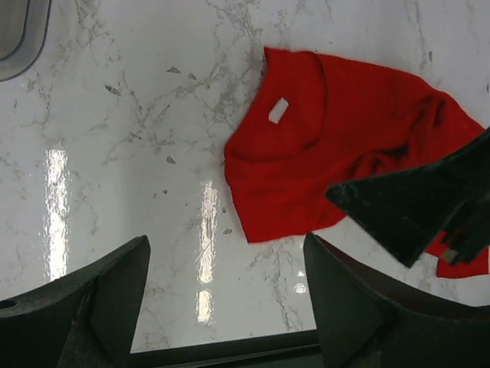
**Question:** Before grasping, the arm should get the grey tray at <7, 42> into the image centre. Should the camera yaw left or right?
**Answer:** Left

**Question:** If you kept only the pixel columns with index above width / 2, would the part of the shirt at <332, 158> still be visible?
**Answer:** Yes

